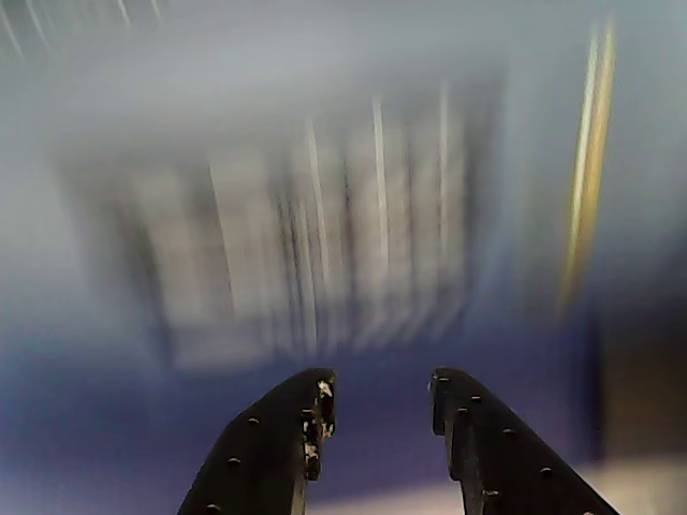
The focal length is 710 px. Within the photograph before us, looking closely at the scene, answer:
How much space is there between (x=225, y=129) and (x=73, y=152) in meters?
0.039

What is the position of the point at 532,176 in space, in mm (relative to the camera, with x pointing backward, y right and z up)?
(-199, 47, 22)

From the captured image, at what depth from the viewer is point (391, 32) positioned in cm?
17.7

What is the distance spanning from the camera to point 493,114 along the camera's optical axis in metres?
0.190

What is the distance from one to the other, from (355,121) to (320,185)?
0.064ft

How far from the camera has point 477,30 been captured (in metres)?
0.180

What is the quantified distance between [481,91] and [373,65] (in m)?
0.030

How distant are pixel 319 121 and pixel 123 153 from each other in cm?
5.1

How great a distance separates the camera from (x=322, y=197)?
0.629 feet

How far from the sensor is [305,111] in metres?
0.181

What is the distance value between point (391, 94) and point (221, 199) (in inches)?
2.07

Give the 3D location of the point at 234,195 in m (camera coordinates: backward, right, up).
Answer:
(-0.188, -0.036, 0.015)

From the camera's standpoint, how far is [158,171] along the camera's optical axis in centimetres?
18.2

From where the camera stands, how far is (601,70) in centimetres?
18.9

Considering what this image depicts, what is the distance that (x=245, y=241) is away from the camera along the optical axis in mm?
193

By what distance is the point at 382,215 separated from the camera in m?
0.196

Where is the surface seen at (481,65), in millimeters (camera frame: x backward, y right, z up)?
(-184, 30, 50)
